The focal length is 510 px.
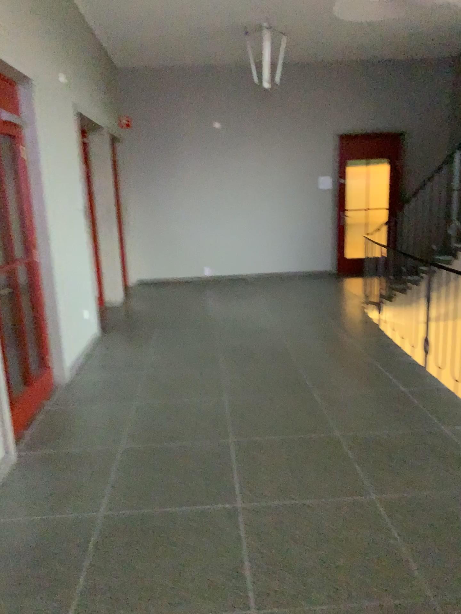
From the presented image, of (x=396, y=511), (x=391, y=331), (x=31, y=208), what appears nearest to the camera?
(x=396, y=511)

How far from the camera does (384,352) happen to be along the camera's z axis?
15.7ft

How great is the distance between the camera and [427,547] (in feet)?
7.29

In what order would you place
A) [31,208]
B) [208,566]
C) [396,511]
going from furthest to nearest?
[31,208] > [396,511] > [208,566]

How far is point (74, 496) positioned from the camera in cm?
267

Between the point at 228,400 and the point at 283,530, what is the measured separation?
1.54m

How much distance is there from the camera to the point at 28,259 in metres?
3.67

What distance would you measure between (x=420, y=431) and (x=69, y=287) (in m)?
3.16

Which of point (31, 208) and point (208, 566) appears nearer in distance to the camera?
point (208, 566)

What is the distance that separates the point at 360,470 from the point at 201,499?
908 mm

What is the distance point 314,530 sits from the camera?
7.74 feet

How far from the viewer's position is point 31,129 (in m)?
3.74

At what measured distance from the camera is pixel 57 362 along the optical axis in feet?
13.5

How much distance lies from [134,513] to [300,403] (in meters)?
1.62

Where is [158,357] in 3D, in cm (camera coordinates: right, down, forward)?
(-68, 55, 488)

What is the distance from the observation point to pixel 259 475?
2840mm

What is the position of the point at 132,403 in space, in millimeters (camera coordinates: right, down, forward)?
(-738, 779, 3859)

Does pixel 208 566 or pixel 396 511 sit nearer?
pixel 208 566

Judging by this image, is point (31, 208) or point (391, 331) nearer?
point (31, 208)

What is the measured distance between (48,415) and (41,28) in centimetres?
298

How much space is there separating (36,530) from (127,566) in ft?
1.75

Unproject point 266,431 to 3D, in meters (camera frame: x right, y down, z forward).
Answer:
(0.24, 0.86, 3.34)

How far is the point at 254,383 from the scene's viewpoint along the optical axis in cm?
416
